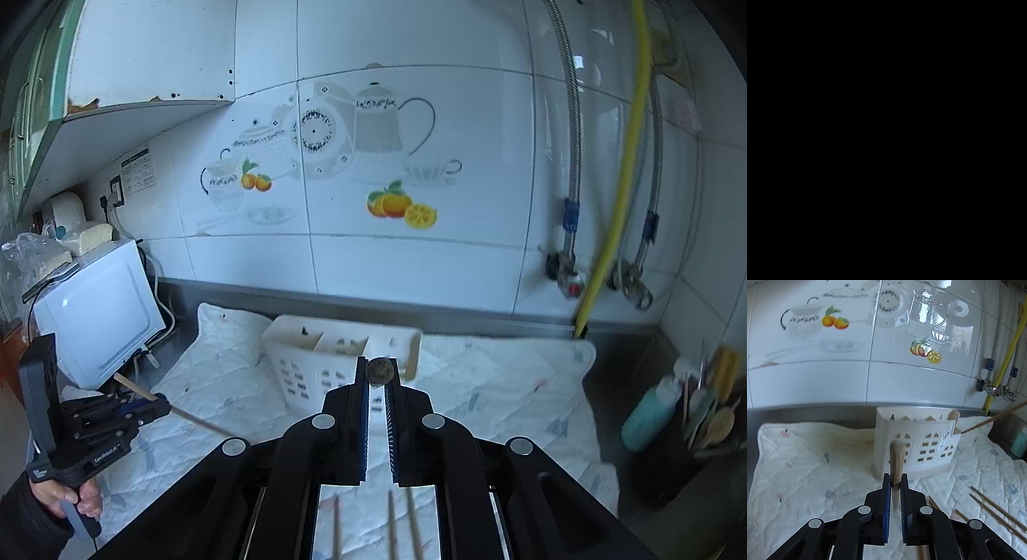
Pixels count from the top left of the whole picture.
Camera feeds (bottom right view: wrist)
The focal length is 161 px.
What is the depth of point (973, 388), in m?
0.497
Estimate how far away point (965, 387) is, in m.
0.486
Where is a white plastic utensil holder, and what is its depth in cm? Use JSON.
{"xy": [918, 446], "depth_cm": 30.5}
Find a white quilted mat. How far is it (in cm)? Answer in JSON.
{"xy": [816, 477], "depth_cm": 30.3}
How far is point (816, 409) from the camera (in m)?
0.356
